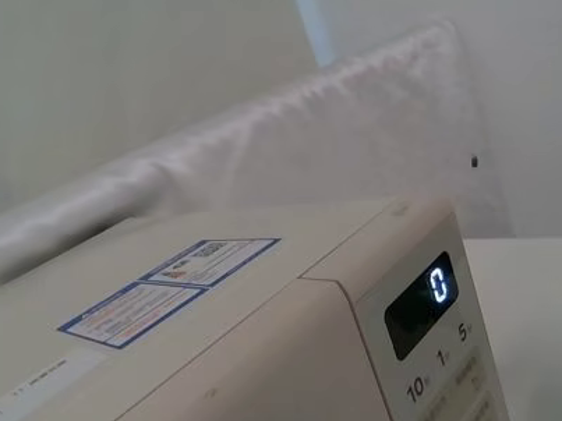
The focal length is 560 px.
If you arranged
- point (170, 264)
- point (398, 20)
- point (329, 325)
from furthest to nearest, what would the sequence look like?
1. point (398, 20)
2. point (170, 264)
3. point (329, 325)

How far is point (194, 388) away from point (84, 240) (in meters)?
0.305

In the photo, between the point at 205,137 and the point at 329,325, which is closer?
the point at 329,325

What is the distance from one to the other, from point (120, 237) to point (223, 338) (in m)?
0.234

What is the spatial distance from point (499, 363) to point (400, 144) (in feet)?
1.116

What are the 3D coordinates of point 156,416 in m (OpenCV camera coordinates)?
(-0.036, 0.059, 0.153)

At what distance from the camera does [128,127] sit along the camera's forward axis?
62.2 centimetres

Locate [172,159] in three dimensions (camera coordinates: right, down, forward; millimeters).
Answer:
(-96, -44, 492)

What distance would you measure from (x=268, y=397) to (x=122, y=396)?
0.047m

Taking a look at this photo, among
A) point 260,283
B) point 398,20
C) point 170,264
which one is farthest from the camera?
point 398,20

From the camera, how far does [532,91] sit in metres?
0.802

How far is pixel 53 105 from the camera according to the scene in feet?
1.830

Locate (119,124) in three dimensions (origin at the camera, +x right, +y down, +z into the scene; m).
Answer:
(-0.177, -0.093, 0.612)

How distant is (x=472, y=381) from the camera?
0.247 m

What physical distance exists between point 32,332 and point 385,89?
59.0 centimetres

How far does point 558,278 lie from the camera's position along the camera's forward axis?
61.6 centimetres

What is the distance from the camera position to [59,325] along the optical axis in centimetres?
25.0

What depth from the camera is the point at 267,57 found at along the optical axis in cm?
81.4

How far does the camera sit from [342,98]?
68.0cm

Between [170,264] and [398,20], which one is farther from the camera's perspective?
[398,20]

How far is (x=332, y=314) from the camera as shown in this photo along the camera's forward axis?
0.188m

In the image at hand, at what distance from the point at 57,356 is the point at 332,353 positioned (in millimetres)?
110

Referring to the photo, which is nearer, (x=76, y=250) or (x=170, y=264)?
(x=170, y=264)
